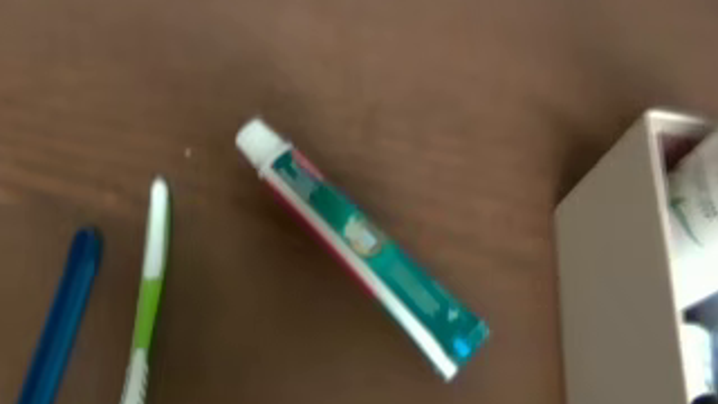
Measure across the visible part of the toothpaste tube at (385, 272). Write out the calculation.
Real size ~ 14.5 cm
Opposite edges: (241, 128), (468, 355)
Size in pixels = sqrt((468 - 241)**2 + (355 - 128)**2) = 321 px
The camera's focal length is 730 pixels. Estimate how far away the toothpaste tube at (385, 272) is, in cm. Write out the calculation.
Distance from the camera = focal length * real size / size in pixels = 730 * 14.5 / 321 = 33.0 cm
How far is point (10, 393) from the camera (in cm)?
28.9
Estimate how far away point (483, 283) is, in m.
0.343
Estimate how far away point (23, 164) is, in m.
0.338
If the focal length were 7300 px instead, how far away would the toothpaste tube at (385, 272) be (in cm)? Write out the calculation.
Distance from the camera = focal length * real size / size in pixels = 7300 * 14.5 / 321 = 329.8 cm
